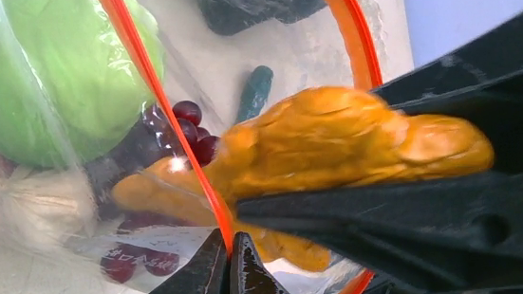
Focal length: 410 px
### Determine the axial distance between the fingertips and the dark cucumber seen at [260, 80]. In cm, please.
approximately 29.5 cm

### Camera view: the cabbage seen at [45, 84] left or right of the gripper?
left

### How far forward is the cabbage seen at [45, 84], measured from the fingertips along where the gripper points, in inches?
approximately 2.1 in

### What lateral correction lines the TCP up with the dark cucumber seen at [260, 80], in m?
right: 0.015 m

